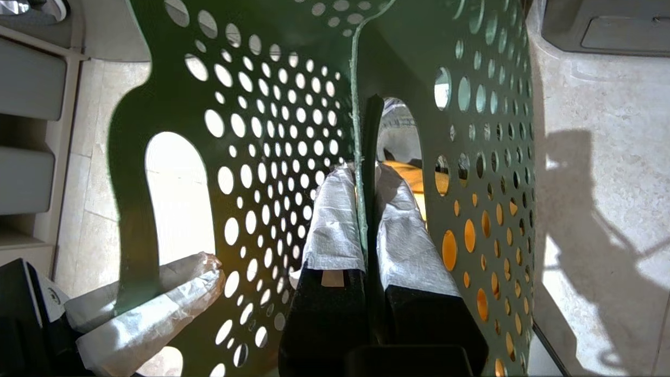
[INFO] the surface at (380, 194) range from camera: 110 millimetres
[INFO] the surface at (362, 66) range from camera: 111 millimetres
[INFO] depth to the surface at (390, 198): 109 millimetres
